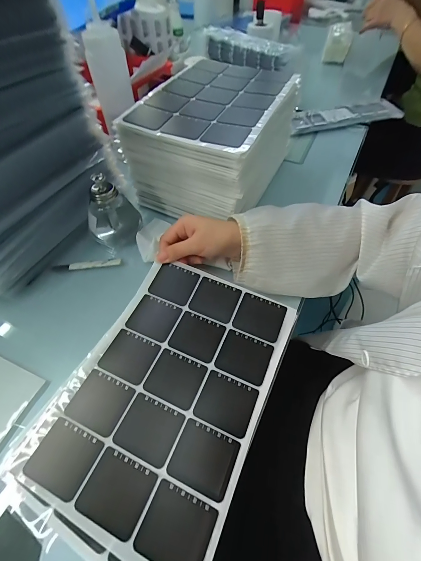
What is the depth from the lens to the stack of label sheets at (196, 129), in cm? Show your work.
Edge pixels: (115, 127), (291, 127)
Real size across the line of sight: about 31.2 cm
Size in pixels = 291 - 115 = 176 px
Focal length: about 270 px
Distance from the camera = focal length * real size / size in pixels = 270 * 31.2 / 176 = 47.9 cm
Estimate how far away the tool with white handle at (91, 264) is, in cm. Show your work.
Edge pixels: (51, 269), (122, 262)
Real size across the line of sight: about 10.7 cm
Size in pixels = sqrt((122 - 51)^2 + (269 - 262)^2) = 71 px
Distance from the camera = focal length * real size / size in pixels = 270 * 10.7 / 71 = 40.7 cm
